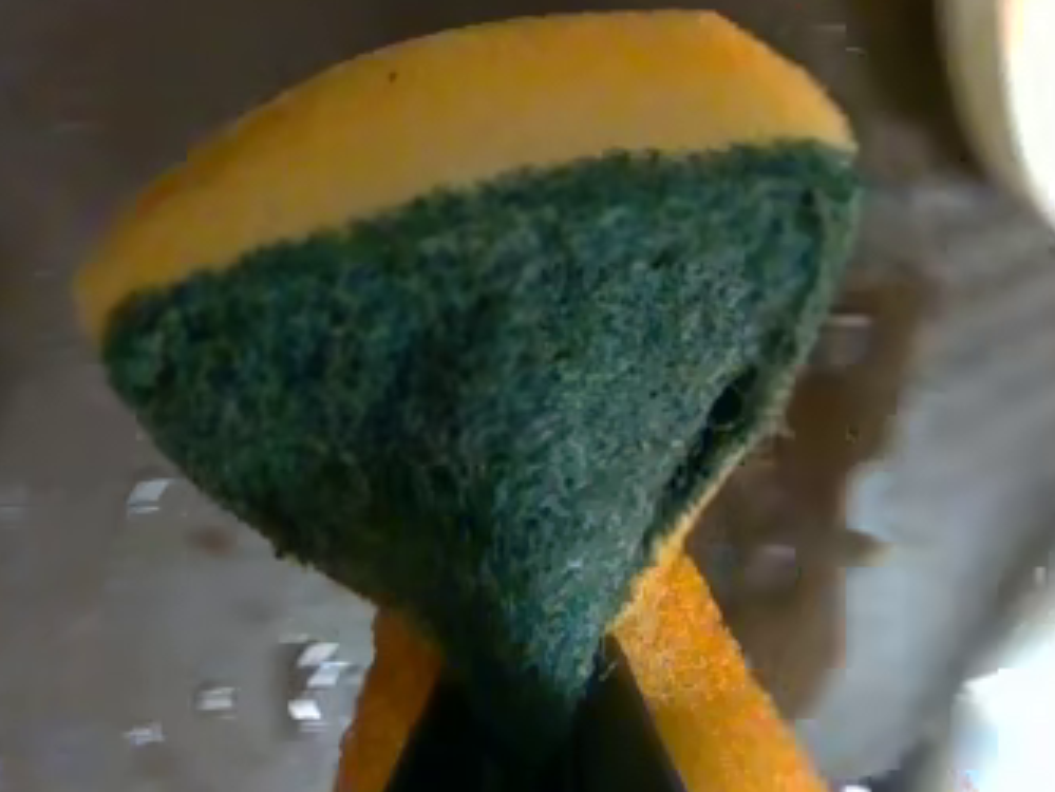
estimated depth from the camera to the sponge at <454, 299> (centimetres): 6.9
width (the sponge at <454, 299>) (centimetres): 5.4
